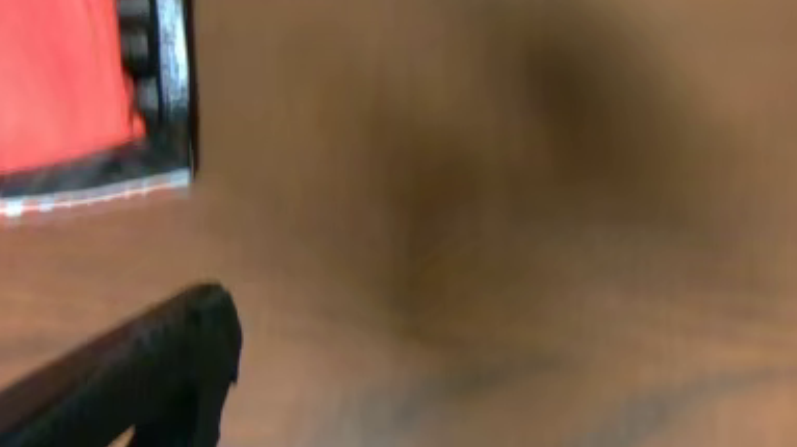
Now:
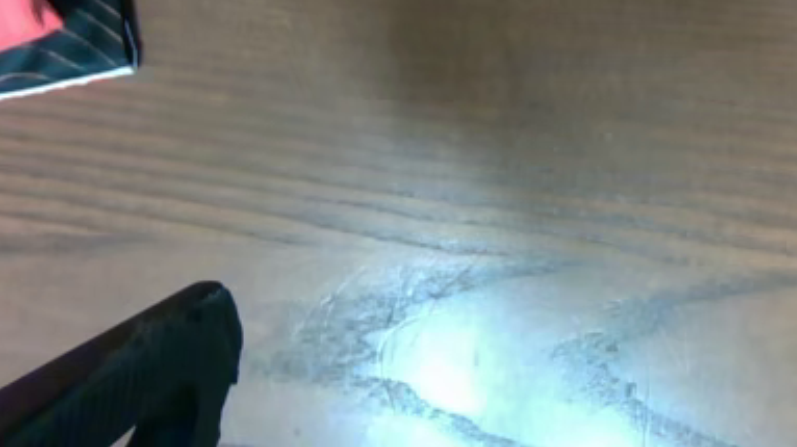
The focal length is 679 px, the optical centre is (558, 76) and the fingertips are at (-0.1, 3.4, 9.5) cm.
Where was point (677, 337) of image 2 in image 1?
[676, 431]
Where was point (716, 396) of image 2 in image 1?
out of view
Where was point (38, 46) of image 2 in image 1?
[119, 152]
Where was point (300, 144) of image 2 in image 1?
[325, 250]
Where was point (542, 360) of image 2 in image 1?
out of view
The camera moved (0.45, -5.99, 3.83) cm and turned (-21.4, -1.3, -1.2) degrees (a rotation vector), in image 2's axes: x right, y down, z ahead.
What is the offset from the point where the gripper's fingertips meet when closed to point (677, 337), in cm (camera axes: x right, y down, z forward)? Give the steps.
In image 1: (676, 431)
Lens distortion: small
With the camera's turn undone = (676, 431) rotated by (21.4, 1.3, 1.2) degrees = (674, 153)
Parallax in y = 153 - 337 = -184 px
Pixels from centre = 153 - 76 = 77 px
Depth = (focal length * move down - pixels from centre * move ahead) / parallax = (679 * (-5.99) - 77 * 3.83) / (-184) = (-4067.21 - 294.91) / (-184) = -4362.12 / (-184) = 23.7 cm
Right of the camera = (x - centre x) * depth / focal length = (677 - 558) * 23.7 / 679 = 4.2 cm
Down from the camera = (y - centre y) * depth / focal length = (337 - 76) * 23.7 / 679 = 9.1 cm
From the fingertips = (right, down, depth) - fingertips = (4.2, 9.1, 23.7) - (-0.1, 3.4, 9.5) = (4.3, 5.7, 14.2) cm
Between the fingers? no
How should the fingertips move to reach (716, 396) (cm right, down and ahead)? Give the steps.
In image 1: out of view, so can't triangulate
Estimated depth: about 24.3 cm
Right of the camera = (x - centre x) * depth / focal length = (716 - 558) * 24.3 / 679 = 5.7 cm
Down from the camera = (y - centre y) * depth / focal length = (396 - 76) * 24.3 / 679 = 11.5 cm
From the fingertips = (right, down, depth) - fingertips = (5.7, 11.5, 24.3) - (-0.1, 3.4, 9.5) = (5.8, 8.1, 14.8) cm
Between the fingers? no
